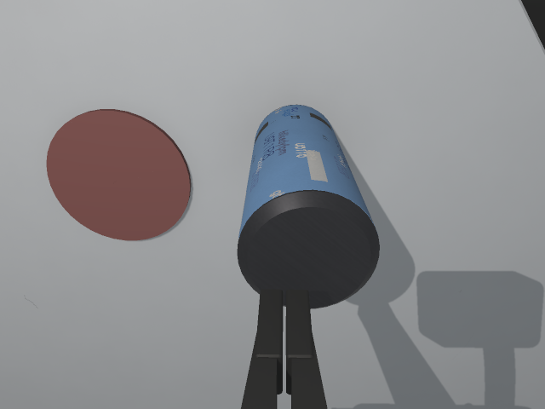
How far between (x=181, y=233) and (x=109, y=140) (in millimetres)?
84

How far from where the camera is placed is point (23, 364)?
0.363 metres

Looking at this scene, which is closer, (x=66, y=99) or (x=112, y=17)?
(x=112, y=17)

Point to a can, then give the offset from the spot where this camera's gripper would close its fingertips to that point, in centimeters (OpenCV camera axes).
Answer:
[304, 212], offset (0.7, -3.2, 0.2)

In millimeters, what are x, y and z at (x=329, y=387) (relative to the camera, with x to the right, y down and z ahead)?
(54, 175, 372)

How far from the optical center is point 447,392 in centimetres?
37.4

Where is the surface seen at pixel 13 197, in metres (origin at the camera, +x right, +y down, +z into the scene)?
(-0.188, -0.005, 0.282)

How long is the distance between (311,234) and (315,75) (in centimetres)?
13.8

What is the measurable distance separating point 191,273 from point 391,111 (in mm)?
193

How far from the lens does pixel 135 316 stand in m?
0.334

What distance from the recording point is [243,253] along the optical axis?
142 millimetres

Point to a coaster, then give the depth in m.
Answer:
(118, 175), 0.268 m

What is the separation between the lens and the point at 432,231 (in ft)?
0.954

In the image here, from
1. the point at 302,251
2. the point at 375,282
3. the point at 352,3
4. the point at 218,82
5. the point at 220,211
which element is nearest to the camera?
the point at 302,251

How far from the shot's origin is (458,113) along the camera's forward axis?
0.821ft

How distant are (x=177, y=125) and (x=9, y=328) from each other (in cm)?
24.8

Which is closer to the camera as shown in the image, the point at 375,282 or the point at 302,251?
the point at 302,251

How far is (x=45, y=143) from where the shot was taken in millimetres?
263

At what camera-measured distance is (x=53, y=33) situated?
0.758 ft
